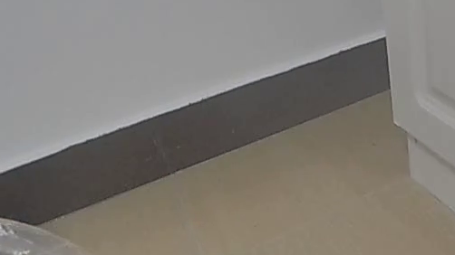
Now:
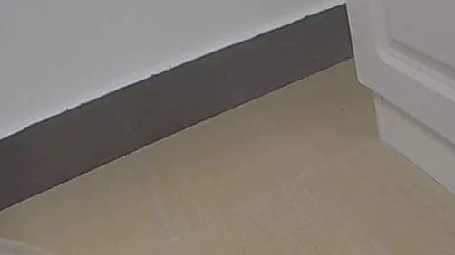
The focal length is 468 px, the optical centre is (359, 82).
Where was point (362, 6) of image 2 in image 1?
[402, 45]
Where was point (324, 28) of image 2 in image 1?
[362, 63]
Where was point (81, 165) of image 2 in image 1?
[115, 186]
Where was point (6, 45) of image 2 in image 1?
[50, 68]
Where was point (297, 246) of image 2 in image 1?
out of view
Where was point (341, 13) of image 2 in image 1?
[380, 46]
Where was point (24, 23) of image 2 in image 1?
[68, 47]
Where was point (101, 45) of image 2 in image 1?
[143, 72]
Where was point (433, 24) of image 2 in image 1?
out of view
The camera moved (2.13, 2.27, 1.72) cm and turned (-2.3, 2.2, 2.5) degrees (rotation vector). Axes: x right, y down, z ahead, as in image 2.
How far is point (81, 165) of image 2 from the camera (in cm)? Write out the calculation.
In image 1: (115, 186)
Lens distortion: too large to triangulate
Depth by eye ≈ 56.4 cm
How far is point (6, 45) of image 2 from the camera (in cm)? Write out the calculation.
In image 1: (50, 68)
Lens distortion: too large to triangulate
Depth by eye ≈ 47.1 cm
